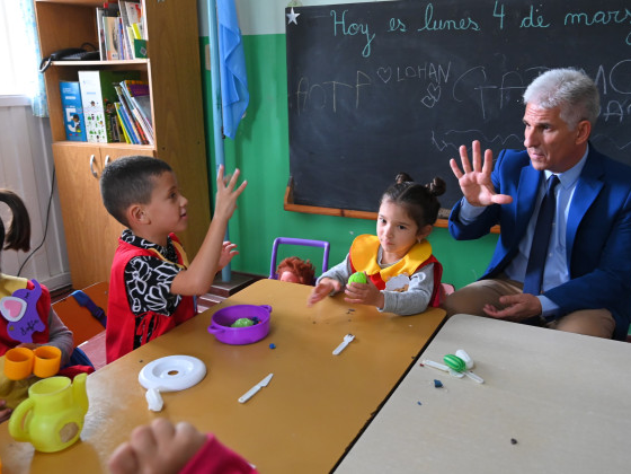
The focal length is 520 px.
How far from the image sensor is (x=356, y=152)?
10.6ft

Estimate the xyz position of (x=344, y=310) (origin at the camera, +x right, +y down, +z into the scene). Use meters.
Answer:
(0.09, 0.22, 1.53)

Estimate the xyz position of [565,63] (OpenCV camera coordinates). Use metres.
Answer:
(1.27, -0.88, 2.58)

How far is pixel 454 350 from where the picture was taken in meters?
1.28

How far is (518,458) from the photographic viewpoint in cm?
90

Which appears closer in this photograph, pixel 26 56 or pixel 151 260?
pixel 151 260

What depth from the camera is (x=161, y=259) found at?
1500mm

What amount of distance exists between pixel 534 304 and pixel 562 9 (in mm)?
1612

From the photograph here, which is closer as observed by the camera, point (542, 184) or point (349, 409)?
point (349, 409)

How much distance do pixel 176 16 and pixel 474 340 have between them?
2.90 metres

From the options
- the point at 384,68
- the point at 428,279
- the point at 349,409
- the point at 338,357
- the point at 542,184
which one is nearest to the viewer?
the point at 349,409

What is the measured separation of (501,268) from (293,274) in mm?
937

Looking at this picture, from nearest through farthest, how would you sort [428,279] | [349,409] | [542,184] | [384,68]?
1. [349,409]
2. [428,279]
3. [542,184]
4. [384,68]

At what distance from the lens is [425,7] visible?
2830 mm

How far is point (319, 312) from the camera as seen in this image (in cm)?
153

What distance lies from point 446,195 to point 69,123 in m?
2.56

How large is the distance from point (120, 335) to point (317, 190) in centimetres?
206

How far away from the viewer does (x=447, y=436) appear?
3.14ft

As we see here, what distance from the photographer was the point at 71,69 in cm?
361

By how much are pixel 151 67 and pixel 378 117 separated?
1407 mm

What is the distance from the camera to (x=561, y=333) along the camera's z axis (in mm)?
1379

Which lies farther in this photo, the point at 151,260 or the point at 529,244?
the point at 529,244

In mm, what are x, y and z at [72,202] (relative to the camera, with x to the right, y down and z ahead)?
(-1639, -232, 3584)
